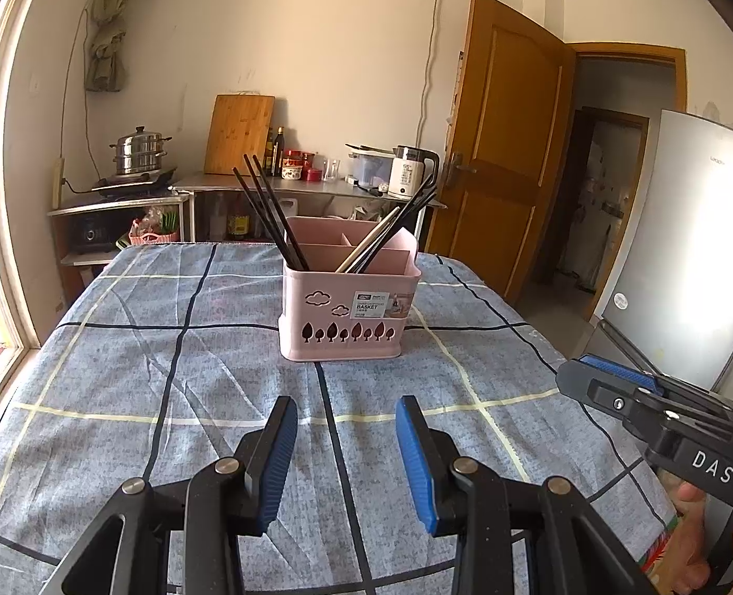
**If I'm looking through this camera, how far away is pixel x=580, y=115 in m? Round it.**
Approx. 2.3 m

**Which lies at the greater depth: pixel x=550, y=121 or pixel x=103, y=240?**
Pixel x=550, y=121

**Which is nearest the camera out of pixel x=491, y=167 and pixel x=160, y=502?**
Pixel x=160, y=502

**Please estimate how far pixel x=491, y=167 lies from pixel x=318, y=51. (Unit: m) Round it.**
Approx. 1.1 m

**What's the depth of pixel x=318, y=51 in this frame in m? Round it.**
Approx. 1.3 m

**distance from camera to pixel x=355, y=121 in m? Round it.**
Approx. 1.6 m

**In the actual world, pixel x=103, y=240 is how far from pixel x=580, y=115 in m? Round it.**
Approx. 3.9 m

